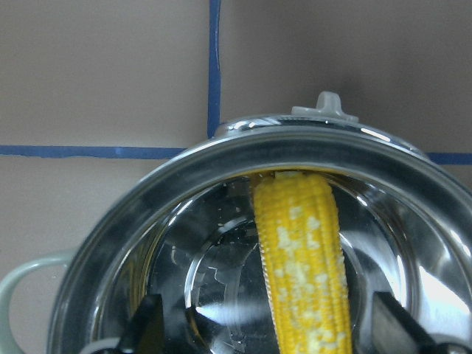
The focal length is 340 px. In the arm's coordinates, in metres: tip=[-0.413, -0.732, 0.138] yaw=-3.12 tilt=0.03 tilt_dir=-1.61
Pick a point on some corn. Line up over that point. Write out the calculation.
Corn: at (296, 210)
Where the gripper would land: (254, 245)
Error right in the image ≈ 0.021 m
Error up in the image ≈ 0.037 m
Image right, in the arm's axes = (cos(yaw), sin(yaw)) = (cos(-3.12), sin(-3.12)) = (-1.000, -0.022)
Image up, in the arm's axes = (-sin(yaw), cos(yaw)) = (0.022, -1.000)
Move = error right × image right + error up × image up = 0.021 × (-1.000, -0.022) + 0.037 × (0.022, -1.000) = (-0.020, -0.037) m
New position = tip + move = (-0.413, -0.732) + (-0.020, -0.037) = (-0.433, -0.769) m
Distance to move = √((-0.020)² + (-0.037)²) = 0.042 m
Lined up before the move (within 0.02 m)? 0.042 ≥ 0.02, so no
